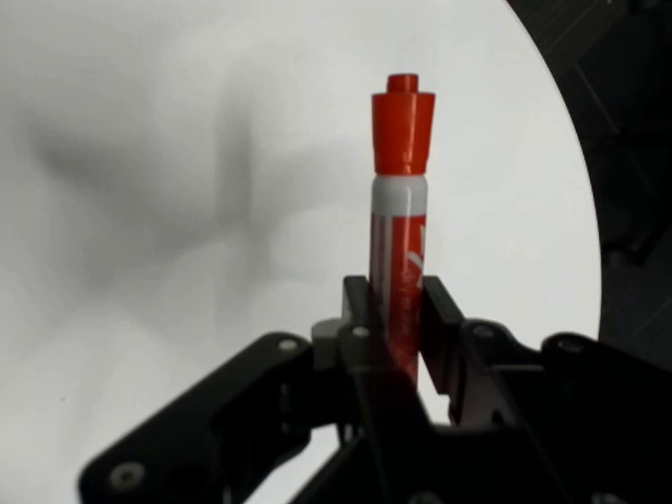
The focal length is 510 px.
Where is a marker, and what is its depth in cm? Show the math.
Pixel: (400, 194)
Edges: (371, 226), (425, 229)
Span in pixels = √((425 − 371)² + (229 − 226)²) = 54 px
Physical span ≈ 1.6 cm
Depth = focal length × physical span / span in pixels = 510 × 1.6 / 54 = 15.1 cm
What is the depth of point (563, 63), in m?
1.191
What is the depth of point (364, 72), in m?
0.258
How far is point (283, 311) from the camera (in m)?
0.285
